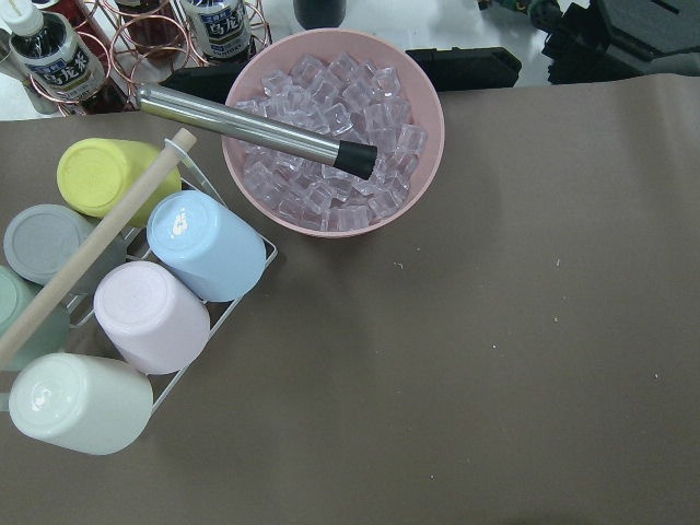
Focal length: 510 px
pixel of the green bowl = can't see any green bowl
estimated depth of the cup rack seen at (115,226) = 352mm
